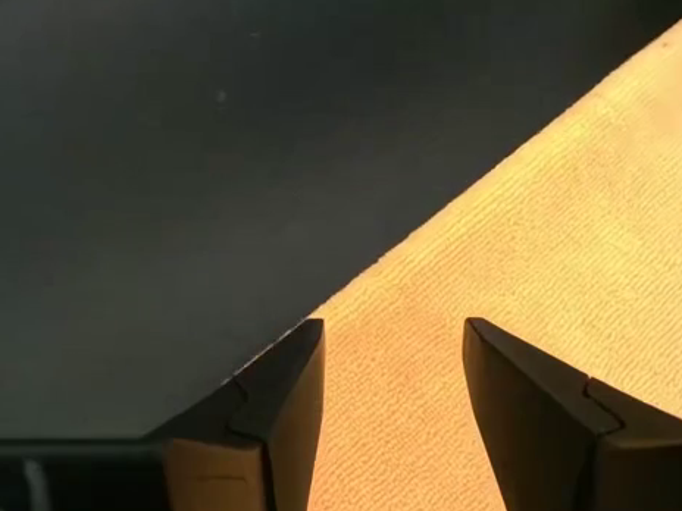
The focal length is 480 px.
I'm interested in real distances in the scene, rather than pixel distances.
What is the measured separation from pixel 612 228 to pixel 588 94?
0.062 m

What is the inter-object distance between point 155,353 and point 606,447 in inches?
5.88

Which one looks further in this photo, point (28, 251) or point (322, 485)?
point (28, 251)

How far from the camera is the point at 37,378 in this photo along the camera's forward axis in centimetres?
16.5

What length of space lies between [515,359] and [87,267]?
0.503 ft

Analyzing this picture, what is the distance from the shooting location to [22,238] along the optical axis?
0.175 metres

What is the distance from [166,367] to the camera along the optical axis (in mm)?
167

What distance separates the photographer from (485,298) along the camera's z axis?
0.160 meters

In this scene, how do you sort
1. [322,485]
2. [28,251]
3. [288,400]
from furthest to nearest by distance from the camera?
[28,251] > [322,485] > [288,400]

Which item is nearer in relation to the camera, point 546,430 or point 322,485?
point 546,430

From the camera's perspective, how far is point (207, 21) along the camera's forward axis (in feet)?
0.644

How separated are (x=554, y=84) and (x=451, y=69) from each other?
0.044m

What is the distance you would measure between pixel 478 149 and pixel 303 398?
14.4 centimetres

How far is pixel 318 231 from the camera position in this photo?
0.591 feet

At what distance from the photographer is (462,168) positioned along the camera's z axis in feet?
0.617

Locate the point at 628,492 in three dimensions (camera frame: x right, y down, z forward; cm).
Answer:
(3.2, 2.7, 5.2)

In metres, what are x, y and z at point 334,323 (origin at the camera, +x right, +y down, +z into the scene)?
(-0.002, 0.023, 0.158)

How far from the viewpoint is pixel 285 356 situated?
0.275 ft

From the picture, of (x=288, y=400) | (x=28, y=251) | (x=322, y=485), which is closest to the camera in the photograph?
(x=288, y=400)

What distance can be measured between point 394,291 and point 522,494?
8.8 centimetres

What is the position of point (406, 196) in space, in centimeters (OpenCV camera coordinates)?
(2.5, -2.3, 18.4)

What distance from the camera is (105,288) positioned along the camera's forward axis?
172 millimetres
